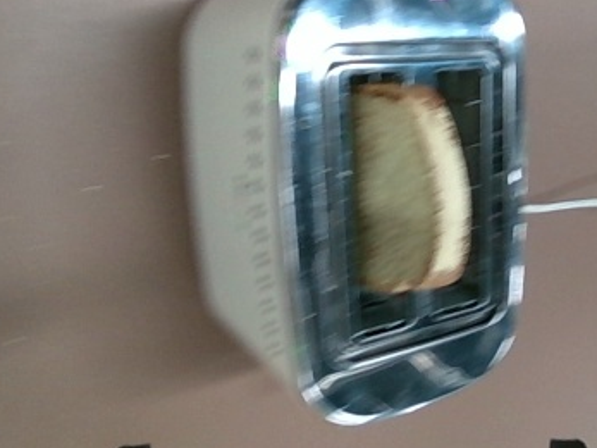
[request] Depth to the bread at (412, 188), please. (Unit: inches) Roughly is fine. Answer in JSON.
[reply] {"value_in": 12}
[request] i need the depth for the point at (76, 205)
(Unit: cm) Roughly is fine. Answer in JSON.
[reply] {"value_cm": 46}
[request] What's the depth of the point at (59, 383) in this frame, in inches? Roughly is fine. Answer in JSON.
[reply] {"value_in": 19}
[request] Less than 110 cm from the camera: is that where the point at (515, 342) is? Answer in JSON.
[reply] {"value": true}
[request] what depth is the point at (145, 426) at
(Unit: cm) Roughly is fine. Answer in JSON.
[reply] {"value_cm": 51}
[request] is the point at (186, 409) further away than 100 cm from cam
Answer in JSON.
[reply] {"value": false}
